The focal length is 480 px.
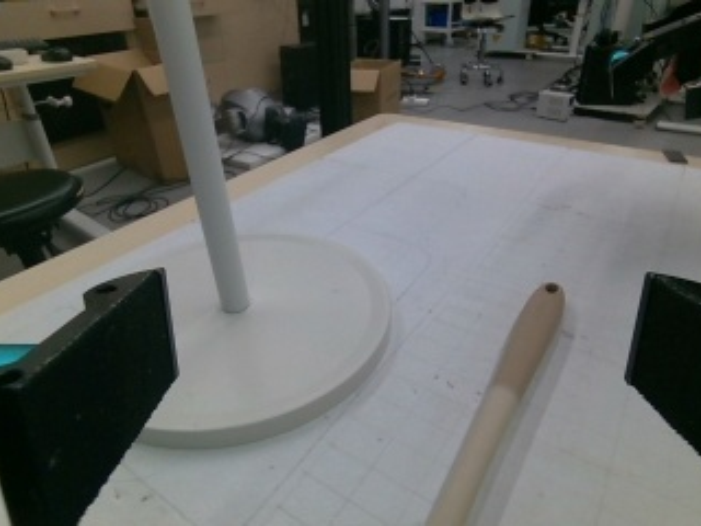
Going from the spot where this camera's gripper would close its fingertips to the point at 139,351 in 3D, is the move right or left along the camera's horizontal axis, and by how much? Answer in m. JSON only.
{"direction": "left", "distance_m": 0.046}

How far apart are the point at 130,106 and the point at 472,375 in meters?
2.22

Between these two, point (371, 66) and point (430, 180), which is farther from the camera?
point (371, 66)

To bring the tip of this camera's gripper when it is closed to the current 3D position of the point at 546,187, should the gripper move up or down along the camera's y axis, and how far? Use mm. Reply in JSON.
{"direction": "up", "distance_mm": 88}

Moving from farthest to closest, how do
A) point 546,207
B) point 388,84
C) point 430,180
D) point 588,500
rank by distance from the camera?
point 388,84, point 430,180, point 546,207, point 588,500

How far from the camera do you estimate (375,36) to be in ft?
11.01

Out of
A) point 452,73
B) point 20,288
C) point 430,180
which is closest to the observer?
point 20,288

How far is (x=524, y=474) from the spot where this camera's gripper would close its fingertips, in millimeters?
158

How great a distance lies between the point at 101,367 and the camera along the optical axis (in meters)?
0.07

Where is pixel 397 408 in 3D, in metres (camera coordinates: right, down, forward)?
(0.025, 0.079, 0.257)

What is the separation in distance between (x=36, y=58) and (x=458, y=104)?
240.3cm

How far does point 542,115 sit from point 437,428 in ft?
9.91

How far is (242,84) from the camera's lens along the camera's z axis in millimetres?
2891

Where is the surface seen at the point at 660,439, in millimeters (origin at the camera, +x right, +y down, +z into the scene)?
(155, 88, 235)

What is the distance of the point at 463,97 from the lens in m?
3.26

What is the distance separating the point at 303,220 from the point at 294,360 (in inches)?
8.03

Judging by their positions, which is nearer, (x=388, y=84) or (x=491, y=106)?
(x=388, y=84)

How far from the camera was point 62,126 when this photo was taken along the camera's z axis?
2301 millimetres

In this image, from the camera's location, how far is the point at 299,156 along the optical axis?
616 mm

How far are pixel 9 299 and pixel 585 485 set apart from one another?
39.9 cm

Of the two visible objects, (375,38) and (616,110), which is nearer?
(616,110)

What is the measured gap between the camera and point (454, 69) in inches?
154.22

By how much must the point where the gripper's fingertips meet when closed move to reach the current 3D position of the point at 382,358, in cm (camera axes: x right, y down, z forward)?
(0.9, 5.1, 17.8)

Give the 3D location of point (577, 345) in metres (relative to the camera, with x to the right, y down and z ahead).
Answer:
(0.142, 0.051, 0.295)

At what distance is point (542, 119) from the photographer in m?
2.82

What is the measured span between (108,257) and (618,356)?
39.4 cm

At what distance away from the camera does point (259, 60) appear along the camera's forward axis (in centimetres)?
294.2
